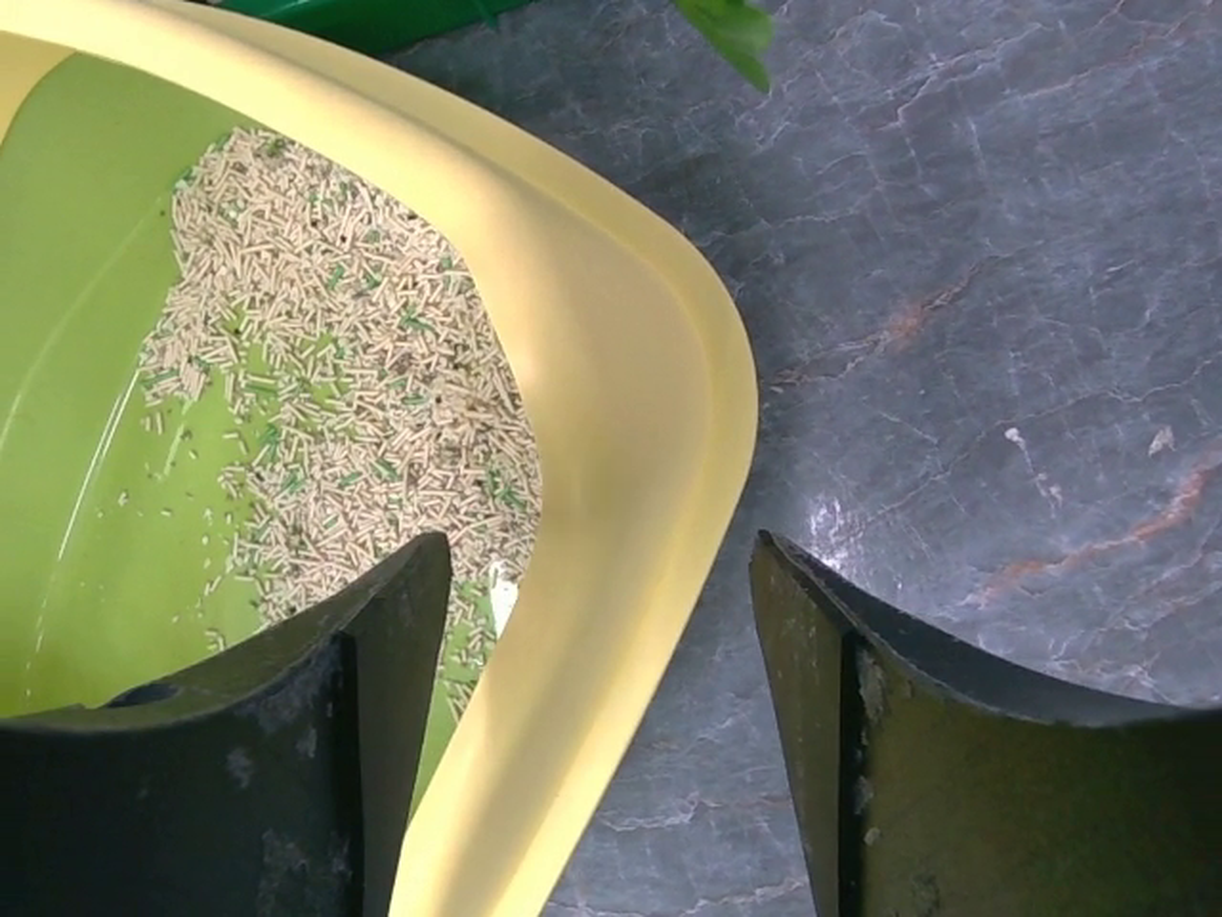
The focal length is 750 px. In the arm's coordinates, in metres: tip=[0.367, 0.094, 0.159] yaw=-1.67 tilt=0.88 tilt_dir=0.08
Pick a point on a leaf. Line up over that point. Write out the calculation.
Leaf: pixel (736, 27)
Spot straight below the gripper: (673, 500)
Offset right in the picture ≈ 0.026 m
Offset up in the picture ≈ 0.138 m
Picture right, in the arm's axes = (cos(yaw), sin(yaw)) = (cos(-1.67), sin(-1.67)) = (-0.099, -0.995)
Picture up, in the arm's axes = (-sin(yaw), cos(yaw)) = (0.995, -0.099)
Move = offset right · picture right + offset up · picture up = 0.026 · (-0.099, -0.995) + 0.138 · (0.995, -0.099) = (0.135, -0.040) m
Target = tip + move = (0.367, 0.094) + (0.135, -0.040) = (0.502, 0.054) m
Distance to move = √(0.135² + (-0.040)²) = 0.141 m
Lined up before moving (within 0.02 m)? 0.141 ≥ 0.02, so no
